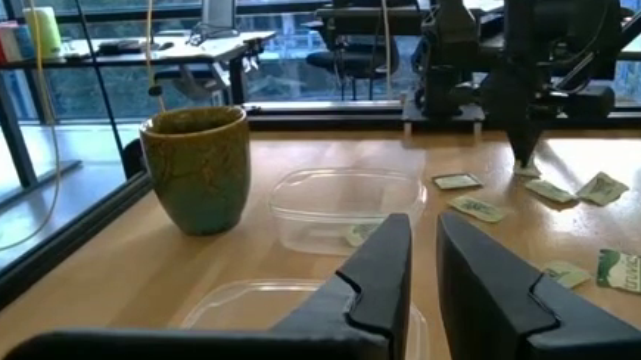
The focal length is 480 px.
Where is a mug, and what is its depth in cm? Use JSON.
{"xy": [195, 139], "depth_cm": 42.7}
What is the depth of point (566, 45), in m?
0.505
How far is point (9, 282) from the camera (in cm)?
39.7
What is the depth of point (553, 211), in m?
0.490
